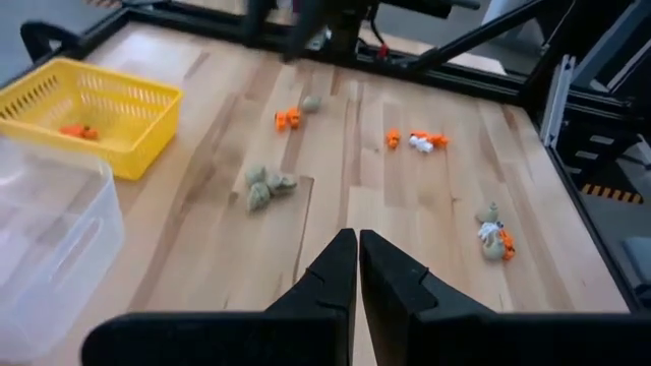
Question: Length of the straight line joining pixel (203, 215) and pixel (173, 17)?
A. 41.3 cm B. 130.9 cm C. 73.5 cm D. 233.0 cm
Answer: A

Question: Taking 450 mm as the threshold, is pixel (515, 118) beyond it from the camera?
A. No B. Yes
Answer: B

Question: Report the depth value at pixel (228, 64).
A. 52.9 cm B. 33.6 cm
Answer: A

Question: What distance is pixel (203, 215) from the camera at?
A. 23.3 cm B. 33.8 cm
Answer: B

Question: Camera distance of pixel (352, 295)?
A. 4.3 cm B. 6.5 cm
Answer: B

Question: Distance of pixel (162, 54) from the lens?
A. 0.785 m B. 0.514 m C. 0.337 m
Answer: B

